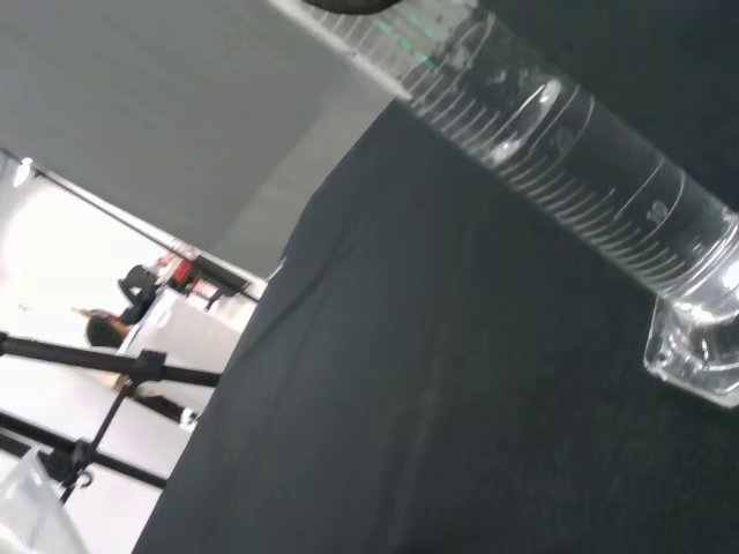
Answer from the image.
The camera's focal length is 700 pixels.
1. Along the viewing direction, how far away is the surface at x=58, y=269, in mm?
approx. 5699 millimetres
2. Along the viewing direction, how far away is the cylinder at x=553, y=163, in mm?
approx. 157 millimetres
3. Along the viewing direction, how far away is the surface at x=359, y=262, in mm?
approx. 556 millimetres
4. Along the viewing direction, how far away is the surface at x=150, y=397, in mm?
approx. 2817 millimetres
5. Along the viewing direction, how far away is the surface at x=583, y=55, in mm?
approx. 395 millimetres
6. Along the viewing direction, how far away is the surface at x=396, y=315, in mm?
approx. 412 millimetres
